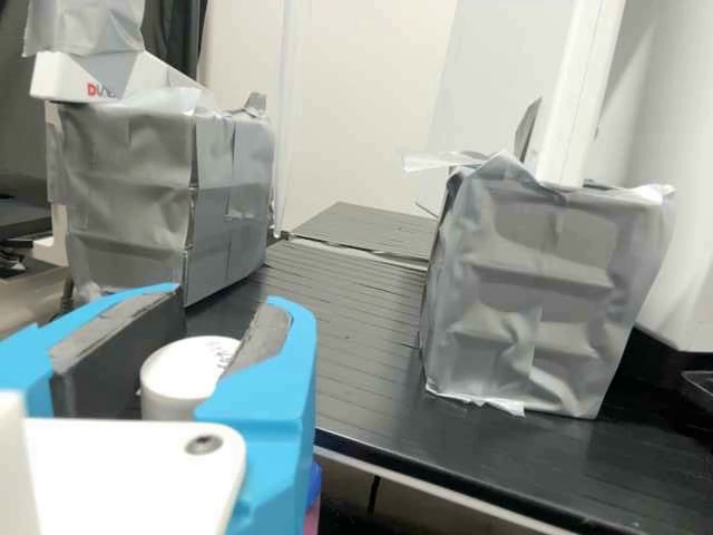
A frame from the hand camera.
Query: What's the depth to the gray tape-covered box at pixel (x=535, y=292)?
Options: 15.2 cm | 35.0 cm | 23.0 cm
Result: 23.0 cm
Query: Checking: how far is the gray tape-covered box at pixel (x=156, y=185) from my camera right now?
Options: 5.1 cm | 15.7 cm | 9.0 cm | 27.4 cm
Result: 27.4 cm
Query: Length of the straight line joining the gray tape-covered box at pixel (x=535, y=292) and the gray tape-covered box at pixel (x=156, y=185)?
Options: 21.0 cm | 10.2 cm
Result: 21.0 cm
